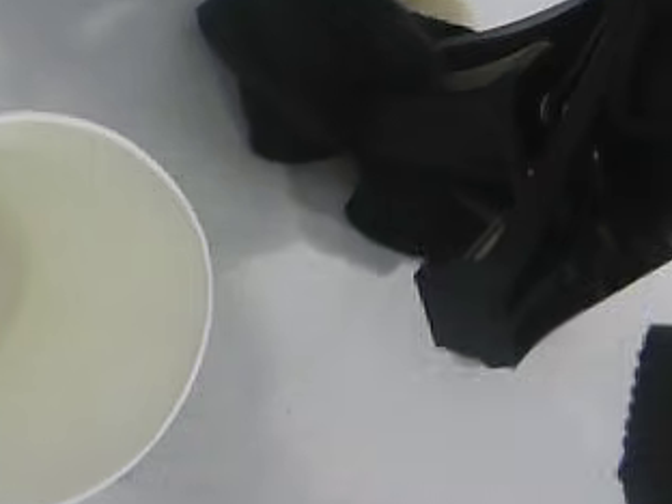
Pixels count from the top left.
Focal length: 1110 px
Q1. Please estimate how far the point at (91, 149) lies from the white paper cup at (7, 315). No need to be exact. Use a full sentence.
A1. As the crow flies, the point at (91, 149) to the white paper cup at (7, 315) is 7 centimetres.

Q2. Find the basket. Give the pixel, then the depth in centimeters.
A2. I'd need a view that shows the basket, and this one doesn't.

